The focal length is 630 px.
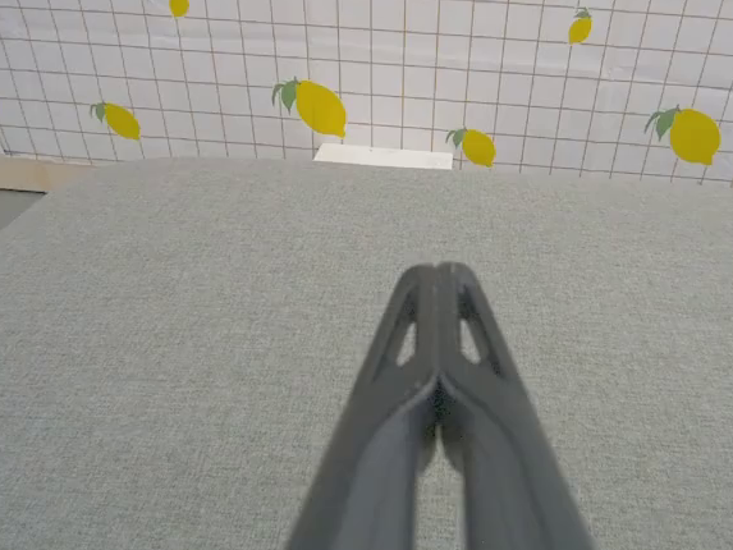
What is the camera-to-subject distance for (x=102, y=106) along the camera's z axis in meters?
1.054

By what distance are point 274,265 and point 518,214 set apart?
17.0cm

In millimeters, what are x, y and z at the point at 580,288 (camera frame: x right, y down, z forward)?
(123, 7, 351)

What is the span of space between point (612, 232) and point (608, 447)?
7.22 inches

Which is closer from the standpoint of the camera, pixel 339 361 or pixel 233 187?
pixel 339 361

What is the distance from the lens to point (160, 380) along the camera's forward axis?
1.015 feet

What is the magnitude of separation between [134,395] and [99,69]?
2.865 feet

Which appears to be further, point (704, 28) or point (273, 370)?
point (704, 28)

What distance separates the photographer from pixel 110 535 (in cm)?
24.9

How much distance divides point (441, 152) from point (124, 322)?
745 millimetres

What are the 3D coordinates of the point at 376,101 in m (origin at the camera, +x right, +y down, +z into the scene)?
(0.016, -0.277, 0.973)

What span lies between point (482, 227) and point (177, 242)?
0.200 m

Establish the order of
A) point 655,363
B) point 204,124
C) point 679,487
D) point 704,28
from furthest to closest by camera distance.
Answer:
point 204,124, point 704,28, point 655,363, point 679,487

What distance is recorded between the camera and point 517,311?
0.337 meters

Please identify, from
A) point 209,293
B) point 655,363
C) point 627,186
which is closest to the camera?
point 655,363

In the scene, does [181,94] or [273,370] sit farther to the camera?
[181,94]

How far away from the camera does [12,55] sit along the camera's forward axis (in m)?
1.021

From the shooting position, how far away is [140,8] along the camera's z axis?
0.940 meters

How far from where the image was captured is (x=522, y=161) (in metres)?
0.996

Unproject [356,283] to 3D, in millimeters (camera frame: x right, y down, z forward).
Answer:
(-6, 4, 360)

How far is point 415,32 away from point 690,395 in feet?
2.455

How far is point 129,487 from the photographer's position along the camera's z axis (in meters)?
0.264

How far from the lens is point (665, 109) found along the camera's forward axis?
0.910 m
